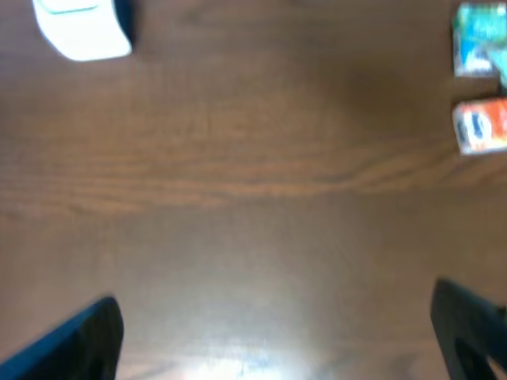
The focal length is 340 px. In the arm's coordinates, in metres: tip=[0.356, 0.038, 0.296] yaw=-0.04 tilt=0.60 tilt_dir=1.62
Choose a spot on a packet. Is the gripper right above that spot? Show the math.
Packet: pixel (493, 121)
Spot straight below the gripper: (282, 264)
Gap right in the image ~ 0.231 m
Gap up in the image ~ 0.155 m
Image right, in the arm's axes = (cos(yaw), sin(yaw)) = (cos(-0.04), sin(-0.04)) = (0.999, -0.040)
Image up, in the arm's axes = (-sin(yaw), cos(yaw)) = (0.040, 0.999)
Move = gap right * image right + gap up * image up = 0.231 * (0.999, -0.040) + 0.155 * (0.040, 0.999) = (0.237, 0.146) m
Goal = tip + move = (0.356, 0.038) + (0.237, 0.146) = (0.593, 0.184) m
Length of the move = sqrt(0.237**2 + 0.146**2) = 0.278 m
Lined up (within 0.02 m)? 0.278 >= 0.02, so no
